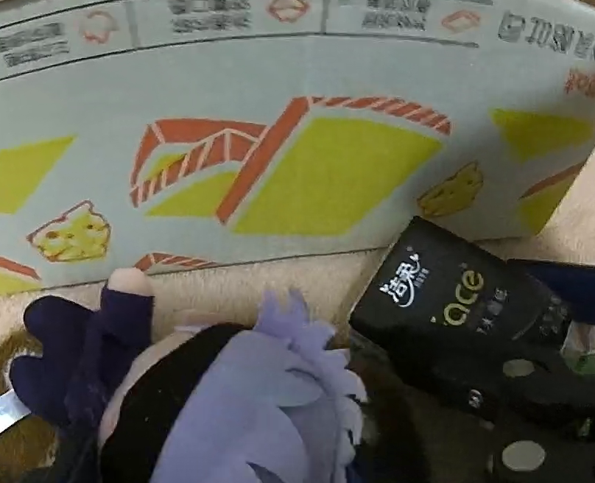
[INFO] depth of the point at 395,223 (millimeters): 161
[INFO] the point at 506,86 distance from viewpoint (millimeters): 117
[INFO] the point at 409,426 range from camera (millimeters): 135
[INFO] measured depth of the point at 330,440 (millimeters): 95
